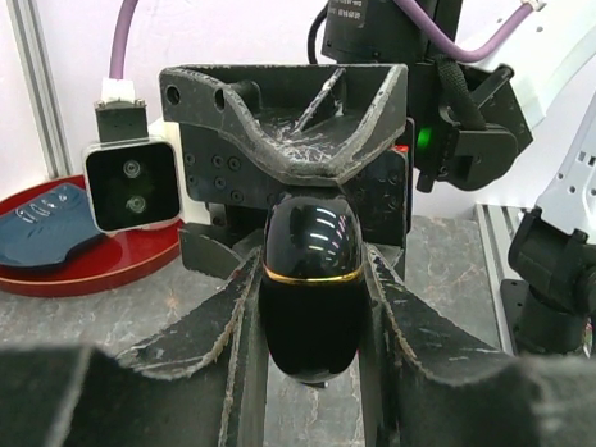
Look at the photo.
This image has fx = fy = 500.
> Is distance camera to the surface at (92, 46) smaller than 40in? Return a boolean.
True
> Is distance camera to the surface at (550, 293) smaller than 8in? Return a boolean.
False
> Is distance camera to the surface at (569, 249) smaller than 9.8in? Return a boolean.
False
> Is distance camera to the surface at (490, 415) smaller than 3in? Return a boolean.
True
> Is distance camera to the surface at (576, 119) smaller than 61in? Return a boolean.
True
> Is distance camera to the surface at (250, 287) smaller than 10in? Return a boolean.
True
